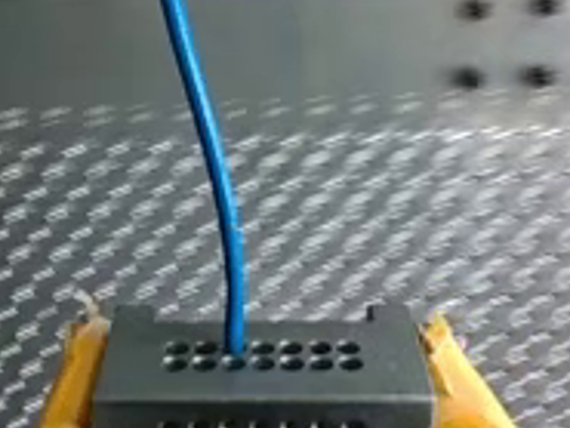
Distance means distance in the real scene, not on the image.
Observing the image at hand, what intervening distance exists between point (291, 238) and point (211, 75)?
86mm

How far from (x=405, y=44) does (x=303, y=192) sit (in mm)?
81

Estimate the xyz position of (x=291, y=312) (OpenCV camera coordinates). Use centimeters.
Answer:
(0.3, 4.8, 45.1)

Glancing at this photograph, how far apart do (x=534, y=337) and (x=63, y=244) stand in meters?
0.232

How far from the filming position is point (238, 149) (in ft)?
1.395

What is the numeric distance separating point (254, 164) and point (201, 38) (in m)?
0.062

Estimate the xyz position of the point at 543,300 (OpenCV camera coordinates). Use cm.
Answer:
(12.4, 4.1, 45.0)

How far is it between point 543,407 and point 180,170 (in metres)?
0.217

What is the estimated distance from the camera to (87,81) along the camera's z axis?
415mm

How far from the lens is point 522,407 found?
1.537 feet

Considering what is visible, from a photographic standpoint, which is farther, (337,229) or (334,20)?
(337,229)

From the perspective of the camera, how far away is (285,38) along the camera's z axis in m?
0.410

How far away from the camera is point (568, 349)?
1.511 ft

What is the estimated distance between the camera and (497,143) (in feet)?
1.398

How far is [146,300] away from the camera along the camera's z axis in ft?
1.468

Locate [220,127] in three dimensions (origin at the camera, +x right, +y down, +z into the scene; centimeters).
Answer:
(-3.0, -3.9, 42.2)

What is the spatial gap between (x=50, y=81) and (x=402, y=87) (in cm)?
15.8

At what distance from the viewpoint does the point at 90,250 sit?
0.439 metres

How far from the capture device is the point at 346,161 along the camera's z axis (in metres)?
0.428

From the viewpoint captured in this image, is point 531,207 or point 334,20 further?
point 531,207
